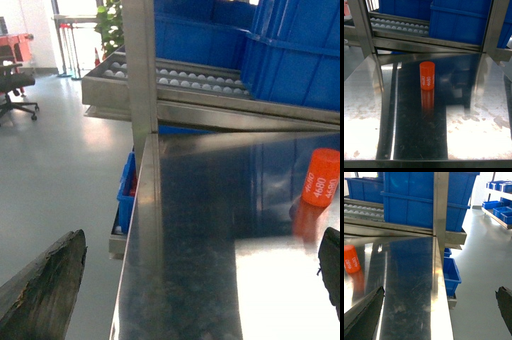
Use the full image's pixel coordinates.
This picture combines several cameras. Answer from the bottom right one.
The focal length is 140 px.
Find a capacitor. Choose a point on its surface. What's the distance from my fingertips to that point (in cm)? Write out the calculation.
Where the fingertips would meet: pixel (439, 290), depth ≈ 10.1 cm
Capacitor: pixel (349, 259), depth ≈ 43.9 cm
Ahead = object depth - fingertip depth = 43.9 - 10.1 = 33.8 cm
Right of the fingertips ≈ -25.3 cm
Down from the fingertips ≈ -2.0 cm
Distance = √(ahead² + right² + down²) = √(33.8² + (-25.3)² + (-2.0)²) = 42.3 cm
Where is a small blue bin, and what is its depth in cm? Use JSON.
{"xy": [450, 271], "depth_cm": 133.5}
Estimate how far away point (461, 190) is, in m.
0.703
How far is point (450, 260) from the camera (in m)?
1.353
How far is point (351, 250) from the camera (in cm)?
43.2
